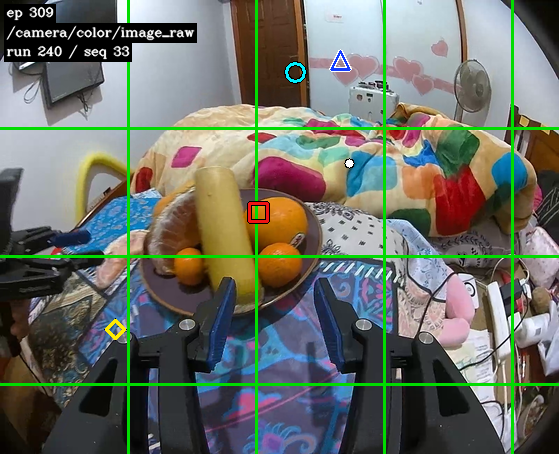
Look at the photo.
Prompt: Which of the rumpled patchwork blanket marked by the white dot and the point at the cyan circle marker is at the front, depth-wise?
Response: rumpled patchwork blanket marked by the white dot

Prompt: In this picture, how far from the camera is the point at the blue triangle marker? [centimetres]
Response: 136.4

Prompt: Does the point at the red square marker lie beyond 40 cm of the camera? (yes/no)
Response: no

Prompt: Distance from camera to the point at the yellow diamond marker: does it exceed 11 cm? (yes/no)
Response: yes

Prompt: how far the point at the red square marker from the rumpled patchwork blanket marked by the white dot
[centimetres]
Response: 33.9

